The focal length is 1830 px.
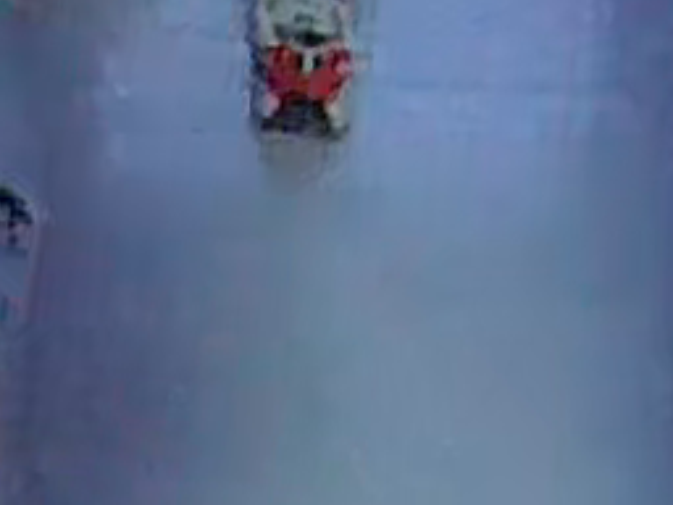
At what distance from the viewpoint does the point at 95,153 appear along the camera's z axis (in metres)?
1.872

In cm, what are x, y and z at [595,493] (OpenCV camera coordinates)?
(24.2, 22.6, 173.1)

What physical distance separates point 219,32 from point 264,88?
16.5 centimetres

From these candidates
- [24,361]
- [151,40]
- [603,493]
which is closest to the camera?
[24,361]

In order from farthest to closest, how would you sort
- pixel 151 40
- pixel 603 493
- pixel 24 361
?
pixel 151 40 → pixel 603 493 → pixel 24 361

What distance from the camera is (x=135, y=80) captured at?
74.75 inches

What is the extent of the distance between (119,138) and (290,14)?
225mm

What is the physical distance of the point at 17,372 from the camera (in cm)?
136.7

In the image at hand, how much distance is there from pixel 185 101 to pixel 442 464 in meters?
0.470

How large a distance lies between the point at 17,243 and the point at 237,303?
56.2cm

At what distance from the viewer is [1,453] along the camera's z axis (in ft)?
4.407

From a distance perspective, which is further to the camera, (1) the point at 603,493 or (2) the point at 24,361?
(1) the point at 603,493

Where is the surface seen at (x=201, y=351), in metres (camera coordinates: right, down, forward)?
(-0.146, 0.106, 1.966)

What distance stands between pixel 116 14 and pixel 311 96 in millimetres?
238

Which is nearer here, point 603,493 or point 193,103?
point 603,493

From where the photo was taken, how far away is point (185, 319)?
77.14 inches

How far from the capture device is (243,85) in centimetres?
192.8

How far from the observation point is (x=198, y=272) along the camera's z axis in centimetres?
193.3

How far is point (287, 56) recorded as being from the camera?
1.799m

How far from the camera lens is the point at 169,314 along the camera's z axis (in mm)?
1961

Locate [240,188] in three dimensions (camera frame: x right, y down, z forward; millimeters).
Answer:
(-101, -68, 1926)

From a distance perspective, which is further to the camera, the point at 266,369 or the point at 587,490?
the point at 266,369

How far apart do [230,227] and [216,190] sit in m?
0.052
